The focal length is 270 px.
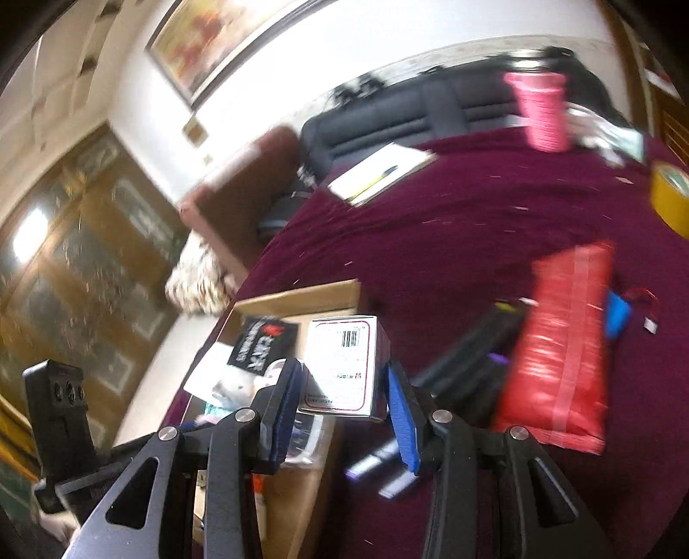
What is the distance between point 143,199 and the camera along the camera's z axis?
2.384 m

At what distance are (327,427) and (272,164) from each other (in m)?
1.638

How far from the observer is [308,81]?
4.248ft

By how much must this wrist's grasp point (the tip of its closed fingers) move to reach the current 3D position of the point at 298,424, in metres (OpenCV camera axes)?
(-0.036, 0.070, 0.070)

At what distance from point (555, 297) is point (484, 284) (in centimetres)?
8.6

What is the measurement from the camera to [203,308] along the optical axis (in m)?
2.095

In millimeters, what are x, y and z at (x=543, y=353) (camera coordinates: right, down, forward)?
(140, 40, 140)

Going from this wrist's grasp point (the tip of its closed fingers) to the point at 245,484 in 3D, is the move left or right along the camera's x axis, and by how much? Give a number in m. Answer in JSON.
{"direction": "left", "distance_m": 0.024}

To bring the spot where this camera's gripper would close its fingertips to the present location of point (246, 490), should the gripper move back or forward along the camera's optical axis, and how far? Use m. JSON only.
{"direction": "back", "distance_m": 0.082}

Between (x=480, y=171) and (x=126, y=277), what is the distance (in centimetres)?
324.8

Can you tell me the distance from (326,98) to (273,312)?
1.637 metres

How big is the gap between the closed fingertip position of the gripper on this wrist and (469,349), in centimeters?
11.8

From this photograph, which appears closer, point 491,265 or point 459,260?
point 491,265

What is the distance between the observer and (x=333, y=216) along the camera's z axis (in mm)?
479

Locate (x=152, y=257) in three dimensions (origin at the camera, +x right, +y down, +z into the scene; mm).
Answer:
(-2219, -453, 2528)

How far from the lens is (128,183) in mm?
2189

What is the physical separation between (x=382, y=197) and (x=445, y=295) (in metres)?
0.264

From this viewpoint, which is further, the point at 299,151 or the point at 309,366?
the point at 299,151

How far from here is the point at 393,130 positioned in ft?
3.840

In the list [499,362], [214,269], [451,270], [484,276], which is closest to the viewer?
[499,362]

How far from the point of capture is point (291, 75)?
50.16 inches

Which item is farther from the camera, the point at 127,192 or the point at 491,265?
the point at 127,192

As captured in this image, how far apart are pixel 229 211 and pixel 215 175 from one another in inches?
9.08

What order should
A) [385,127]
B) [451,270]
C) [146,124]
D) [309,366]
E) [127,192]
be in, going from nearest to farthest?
[309,366], [451,270], [385,127], [146,124], [127,192]

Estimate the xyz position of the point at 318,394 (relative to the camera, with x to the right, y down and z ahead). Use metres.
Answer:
(-0.009, 0.044, 0.112)

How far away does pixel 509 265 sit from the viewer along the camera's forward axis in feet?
0.758

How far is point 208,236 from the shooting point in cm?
126.9
